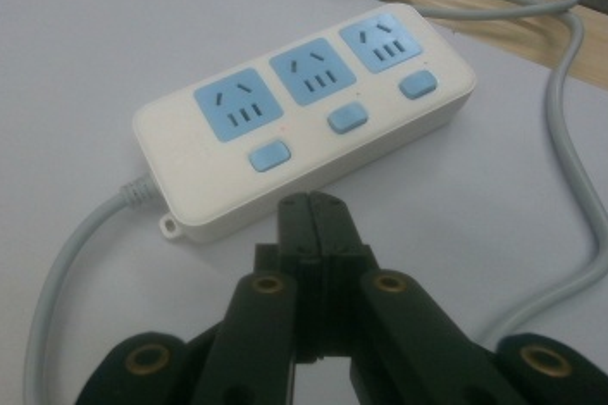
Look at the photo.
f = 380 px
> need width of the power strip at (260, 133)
Approximately 7.2 centimeters.
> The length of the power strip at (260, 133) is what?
Approximately 16.2 centimeters.
